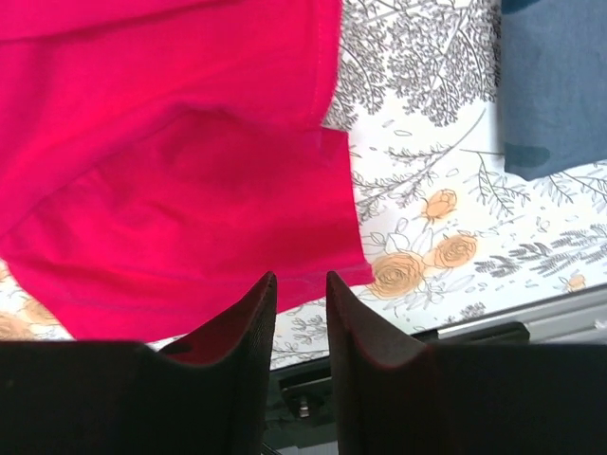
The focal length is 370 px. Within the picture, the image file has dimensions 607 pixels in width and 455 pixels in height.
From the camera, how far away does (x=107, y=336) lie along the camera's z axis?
243mm

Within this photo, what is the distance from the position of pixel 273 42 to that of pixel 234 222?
0.094m

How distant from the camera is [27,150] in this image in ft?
0.555

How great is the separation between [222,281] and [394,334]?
14.6 cm

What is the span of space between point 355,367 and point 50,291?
0.221 metres

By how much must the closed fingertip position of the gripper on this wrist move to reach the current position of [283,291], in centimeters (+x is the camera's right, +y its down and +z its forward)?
(-1.1, 1.8, 8.0)

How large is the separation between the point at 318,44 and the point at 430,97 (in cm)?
6.1

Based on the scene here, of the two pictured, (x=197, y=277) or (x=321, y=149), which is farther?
(x=197, y=277)

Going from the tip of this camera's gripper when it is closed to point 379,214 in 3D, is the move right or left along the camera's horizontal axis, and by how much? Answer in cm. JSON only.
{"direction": "right", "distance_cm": 4.5}

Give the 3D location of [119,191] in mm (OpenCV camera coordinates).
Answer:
(-94, -20, 189)

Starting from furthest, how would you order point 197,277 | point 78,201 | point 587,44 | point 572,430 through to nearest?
point 197,277 > point 78,201 > point 587,44 > point 572,430

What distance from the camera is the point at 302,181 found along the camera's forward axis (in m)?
0.195

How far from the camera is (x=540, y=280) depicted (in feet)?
0.846

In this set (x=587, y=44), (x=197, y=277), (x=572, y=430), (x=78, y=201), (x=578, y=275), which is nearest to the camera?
(x=572, y=430)

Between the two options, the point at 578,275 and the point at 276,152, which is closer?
the point at 276,152

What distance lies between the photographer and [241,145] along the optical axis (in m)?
0.180

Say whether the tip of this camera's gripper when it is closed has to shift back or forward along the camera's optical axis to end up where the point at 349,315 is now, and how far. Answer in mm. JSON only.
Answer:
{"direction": "back", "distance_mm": 51}

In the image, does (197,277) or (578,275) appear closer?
(197,277)

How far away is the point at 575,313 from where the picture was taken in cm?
28.5

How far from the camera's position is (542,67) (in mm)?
150

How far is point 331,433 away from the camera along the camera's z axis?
1.148 feet

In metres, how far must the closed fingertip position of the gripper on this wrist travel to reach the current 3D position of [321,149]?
0.071

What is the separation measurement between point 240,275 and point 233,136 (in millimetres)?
80

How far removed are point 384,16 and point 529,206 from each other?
14.1 cm

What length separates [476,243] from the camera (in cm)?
23.3

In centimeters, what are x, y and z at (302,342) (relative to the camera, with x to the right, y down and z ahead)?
(-0.1, 8.2, 27.4)

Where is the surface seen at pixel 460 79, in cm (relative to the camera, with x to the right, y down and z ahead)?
(7.3, -7.1, 17.3)
